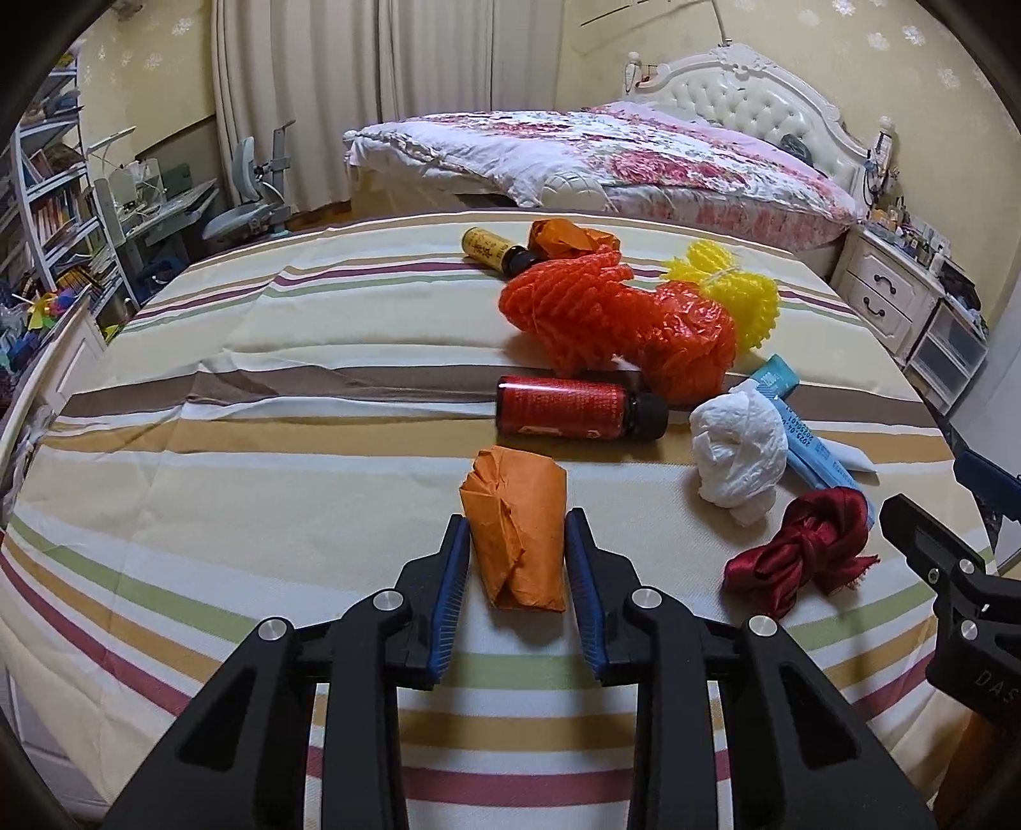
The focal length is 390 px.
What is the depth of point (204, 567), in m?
0.116
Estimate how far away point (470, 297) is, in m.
0.239
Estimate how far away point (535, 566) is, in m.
0.107
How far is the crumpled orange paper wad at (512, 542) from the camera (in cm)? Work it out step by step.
True size ≈ 5.0 cm
Endpoints: (512, 449), (512, 607)
Size in pixels = 607 - 449 = 158 px
Depth = focal length * true size / size in pixels = 390 * 5.0 / 158 = 12.3 cm
